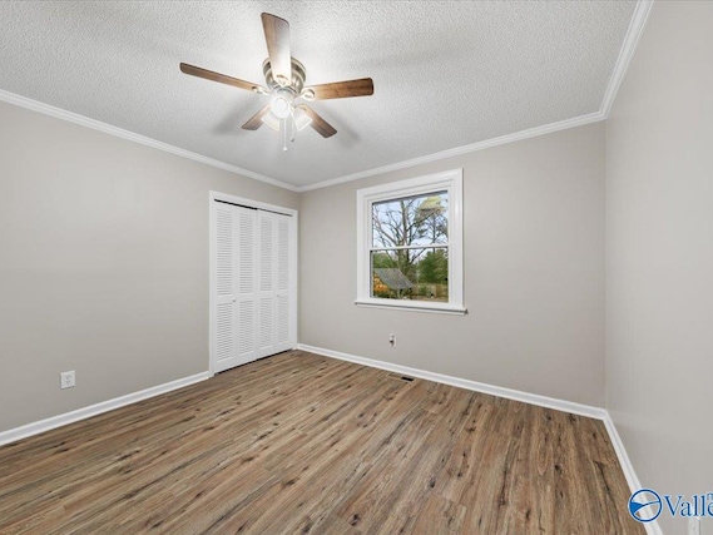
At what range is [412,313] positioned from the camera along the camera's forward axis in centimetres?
329

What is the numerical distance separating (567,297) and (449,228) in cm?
126

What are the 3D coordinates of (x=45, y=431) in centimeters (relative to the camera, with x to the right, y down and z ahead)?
(-241, 127, 215)

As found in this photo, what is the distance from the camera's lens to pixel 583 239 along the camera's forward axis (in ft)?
7.75

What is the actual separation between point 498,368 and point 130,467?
302 cm

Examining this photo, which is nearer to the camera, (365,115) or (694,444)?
(694,444)

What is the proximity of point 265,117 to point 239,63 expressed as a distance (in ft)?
1.07

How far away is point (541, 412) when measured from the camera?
2.40m

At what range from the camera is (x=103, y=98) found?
211 centimetres

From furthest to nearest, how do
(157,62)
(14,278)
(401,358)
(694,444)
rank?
(401,358) → (14,278) → (157,62) → (694,444)

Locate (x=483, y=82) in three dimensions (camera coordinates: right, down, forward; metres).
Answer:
(0.89, -1.29, 1.93)

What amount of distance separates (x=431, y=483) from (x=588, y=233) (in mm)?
2299

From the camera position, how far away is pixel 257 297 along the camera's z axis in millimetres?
3807

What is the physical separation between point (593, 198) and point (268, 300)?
12.5 ft

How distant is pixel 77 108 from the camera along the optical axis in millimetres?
2241

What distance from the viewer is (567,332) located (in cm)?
242

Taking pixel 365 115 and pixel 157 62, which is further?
pixel 365 115

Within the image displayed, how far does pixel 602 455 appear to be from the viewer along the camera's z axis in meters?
1.83

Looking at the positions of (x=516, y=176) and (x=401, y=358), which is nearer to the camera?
(x=516, y=176)

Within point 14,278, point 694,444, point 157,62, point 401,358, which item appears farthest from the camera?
point 401,358

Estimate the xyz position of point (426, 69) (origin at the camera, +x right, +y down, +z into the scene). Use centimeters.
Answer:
(46, -129, 180)

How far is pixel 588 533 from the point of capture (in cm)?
131

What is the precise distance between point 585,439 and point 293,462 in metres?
2.10
